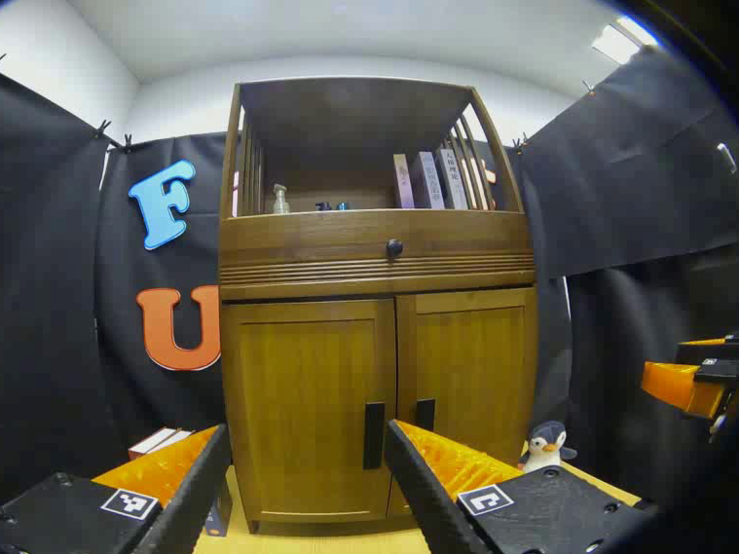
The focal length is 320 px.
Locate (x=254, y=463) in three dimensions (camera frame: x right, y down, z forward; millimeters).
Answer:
(-177, 357, 407)

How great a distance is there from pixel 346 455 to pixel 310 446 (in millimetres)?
63

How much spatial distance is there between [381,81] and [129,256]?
954 millimetres

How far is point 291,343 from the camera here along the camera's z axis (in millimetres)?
442

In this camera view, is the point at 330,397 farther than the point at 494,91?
No

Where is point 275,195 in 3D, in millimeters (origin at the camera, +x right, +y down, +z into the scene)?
(-269, -277, 856)

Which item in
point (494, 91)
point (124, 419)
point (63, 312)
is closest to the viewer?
point (63, 312)

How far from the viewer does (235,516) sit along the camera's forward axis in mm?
450

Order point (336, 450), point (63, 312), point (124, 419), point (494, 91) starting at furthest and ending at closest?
point (494, 91), point (124, 419), point (63, 312), point (336, 450)

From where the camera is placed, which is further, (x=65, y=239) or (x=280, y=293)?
(x=65, y=239)

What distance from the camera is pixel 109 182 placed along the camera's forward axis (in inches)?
30.99

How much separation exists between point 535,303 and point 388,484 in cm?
44.7

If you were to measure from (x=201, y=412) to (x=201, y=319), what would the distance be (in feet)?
1.14

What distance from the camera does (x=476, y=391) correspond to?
1.589ft

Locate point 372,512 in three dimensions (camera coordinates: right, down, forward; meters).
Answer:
(0.034, 0.497, 0.428)

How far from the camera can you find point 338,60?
4.645 feet

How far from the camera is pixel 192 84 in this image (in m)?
1.27

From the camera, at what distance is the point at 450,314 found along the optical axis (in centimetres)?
48.7

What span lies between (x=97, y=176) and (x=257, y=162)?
0.63 m

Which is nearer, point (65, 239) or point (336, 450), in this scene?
point (336, 450)

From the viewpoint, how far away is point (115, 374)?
0.71m

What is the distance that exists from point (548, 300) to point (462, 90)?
829mm

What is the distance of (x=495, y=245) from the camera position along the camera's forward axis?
50.7 centimetres
